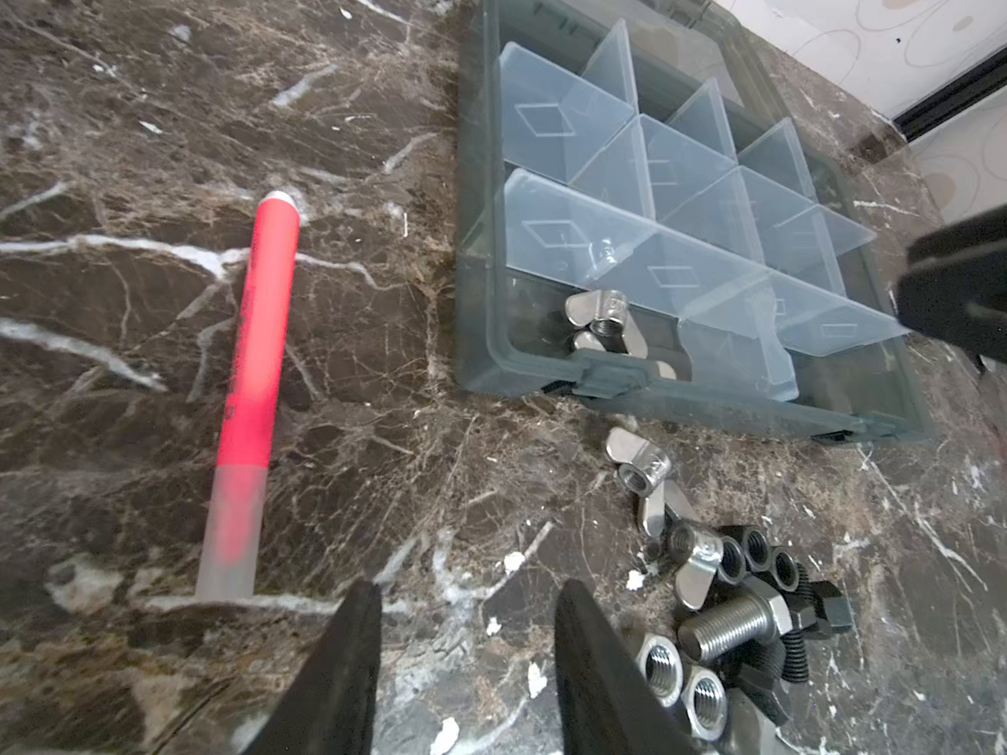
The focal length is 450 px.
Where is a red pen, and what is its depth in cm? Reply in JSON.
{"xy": [232, 533], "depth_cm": 13.6}
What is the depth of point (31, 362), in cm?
13.7
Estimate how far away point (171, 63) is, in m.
0.187
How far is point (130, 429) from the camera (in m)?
0.142
